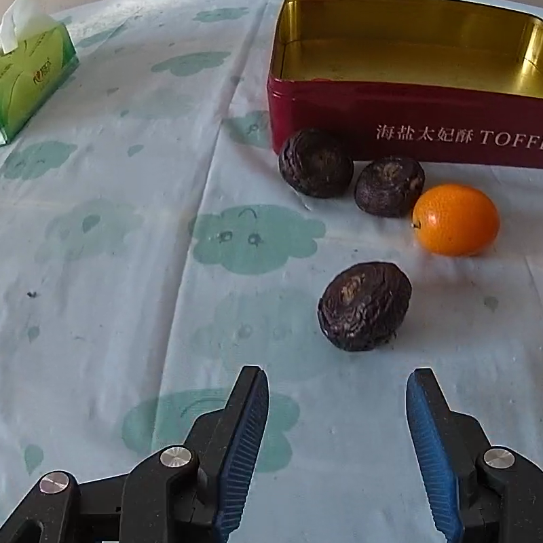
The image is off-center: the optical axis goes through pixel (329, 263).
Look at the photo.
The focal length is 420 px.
Q1. Identify the green tissue pack and give its position relative to the camera as x, y, z in millimetres, using the axes x right, y down, z forward.
A1. -270, -187, 259

